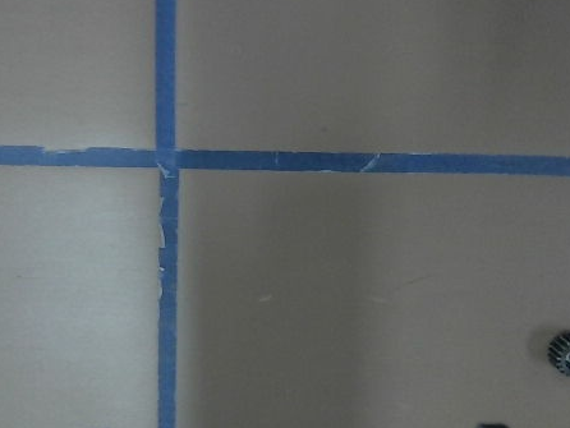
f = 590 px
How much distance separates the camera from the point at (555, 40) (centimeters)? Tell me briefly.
The camera sees the point at (555, 40) at a depth of 30.0 centimeters.
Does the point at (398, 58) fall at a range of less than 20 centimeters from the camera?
no
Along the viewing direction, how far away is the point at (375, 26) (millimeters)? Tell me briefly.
The point at (375, 26) has a depth from the camera of 293 millimeters.
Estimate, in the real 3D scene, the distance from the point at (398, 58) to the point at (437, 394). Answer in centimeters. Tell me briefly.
Straight-line distance, the point at (398, 58) to the point at (437, 394): 18.1 centimeters.
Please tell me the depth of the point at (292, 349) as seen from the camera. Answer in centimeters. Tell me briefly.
The camera is separated from the point at (292, 349) by 32.2 centimeters.
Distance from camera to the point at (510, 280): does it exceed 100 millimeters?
yes
